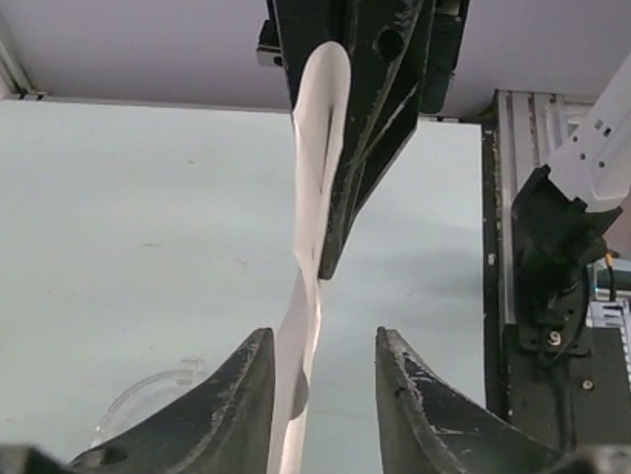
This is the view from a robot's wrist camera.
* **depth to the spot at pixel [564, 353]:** 585 mm
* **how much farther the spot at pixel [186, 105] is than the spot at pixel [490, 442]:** 843 mm
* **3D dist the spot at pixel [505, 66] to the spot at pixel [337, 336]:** 449 mm
